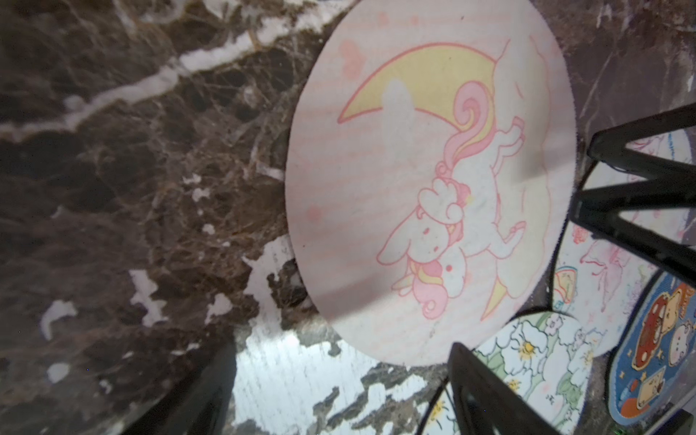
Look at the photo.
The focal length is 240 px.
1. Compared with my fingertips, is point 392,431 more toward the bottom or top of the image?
Bottom.
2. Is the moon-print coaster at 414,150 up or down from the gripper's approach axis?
Up.
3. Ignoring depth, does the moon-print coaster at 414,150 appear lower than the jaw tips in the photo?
No.
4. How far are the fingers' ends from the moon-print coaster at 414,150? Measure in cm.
8.7 centimetres.
